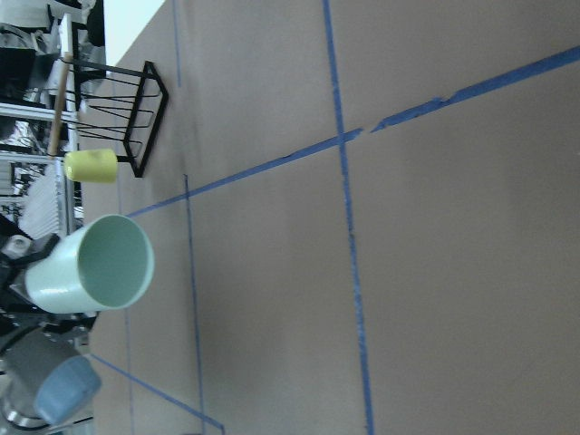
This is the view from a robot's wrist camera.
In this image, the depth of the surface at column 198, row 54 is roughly 73.5 cm.
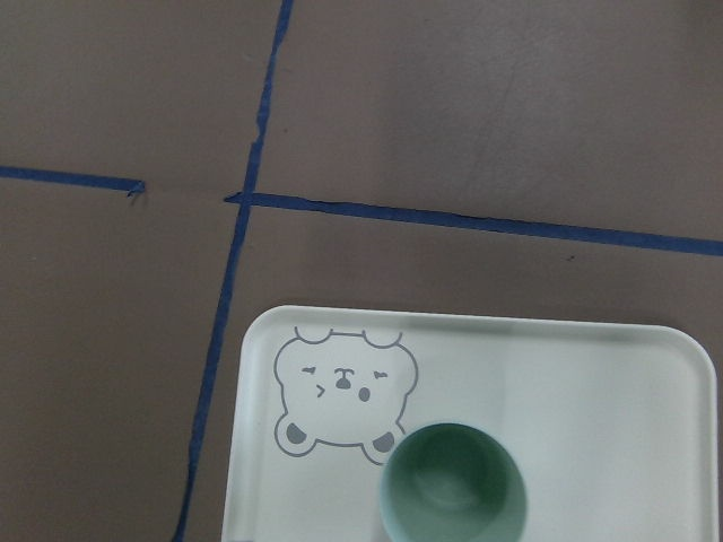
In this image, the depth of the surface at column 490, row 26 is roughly 39.4 cm.
